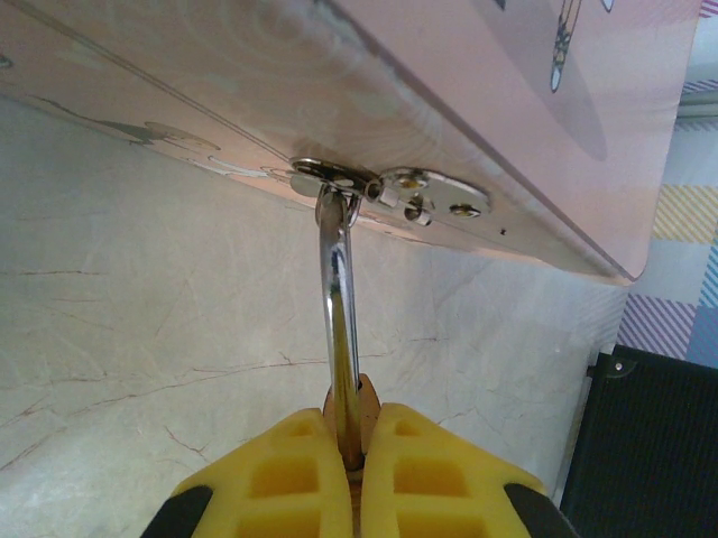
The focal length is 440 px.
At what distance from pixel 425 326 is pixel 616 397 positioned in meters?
0.356

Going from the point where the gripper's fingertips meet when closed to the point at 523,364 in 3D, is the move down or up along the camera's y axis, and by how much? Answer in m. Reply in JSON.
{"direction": "down", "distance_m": 0.036}

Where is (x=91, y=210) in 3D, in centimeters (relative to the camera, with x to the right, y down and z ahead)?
(-6.0, -1.4, 10.0)

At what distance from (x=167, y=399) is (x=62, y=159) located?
6.7 cm

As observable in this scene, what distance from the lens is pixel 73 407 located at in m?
0.104

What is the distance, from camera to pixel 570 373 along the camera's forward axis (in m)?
0.441

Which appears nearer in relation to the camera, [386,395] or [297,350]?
[297,350]

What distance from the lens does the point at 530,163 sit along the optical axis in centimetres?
6.3

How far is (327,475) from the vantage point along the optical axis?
6.5cm

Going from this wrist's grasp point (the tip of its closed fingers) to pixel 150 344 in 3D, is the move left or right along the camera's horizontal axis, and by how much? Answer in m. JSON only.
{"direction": "left", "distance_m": 0.054}

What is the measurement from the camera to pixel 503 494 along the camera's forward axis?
0.060 metres

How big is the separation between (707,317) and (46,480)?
737 millimetres

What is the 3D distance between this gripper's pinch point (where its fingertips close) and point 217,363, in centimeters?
5.7

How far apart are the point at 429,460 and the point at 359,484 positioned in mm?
13

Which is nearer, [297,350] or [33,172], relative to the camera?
[33,172]

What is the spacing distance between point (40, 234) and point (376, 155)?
0.078m

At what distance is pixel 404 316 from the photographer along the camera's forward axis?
0.202m

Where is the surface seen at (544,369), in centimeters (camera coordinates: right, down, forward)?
(16.4, 8.4, 37.4)

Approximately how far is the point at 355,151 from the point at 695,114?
0.806 meters

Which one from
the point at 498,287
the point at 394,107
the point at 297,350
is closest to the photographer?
the point at 394,107

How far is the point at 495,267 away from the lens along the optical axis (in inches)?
10.43

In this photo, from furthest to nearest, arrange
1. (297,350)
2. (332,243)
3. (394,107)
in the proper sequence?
(297,350), (332,243), (394,107)

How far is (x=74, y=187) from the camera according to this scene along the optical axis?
97 mm

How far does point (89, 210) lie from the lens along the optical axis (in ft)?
0.327

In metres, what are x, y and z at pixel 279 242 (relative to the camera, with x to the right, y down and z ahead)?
(-0.023, -0.009, 0.142)

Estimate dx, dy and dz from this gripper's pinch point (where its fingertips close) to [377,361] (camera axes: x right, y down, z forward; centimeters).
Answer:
(1.0, 0.4, 9.9)

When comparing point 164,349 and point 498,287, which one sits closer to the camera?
point 164,349
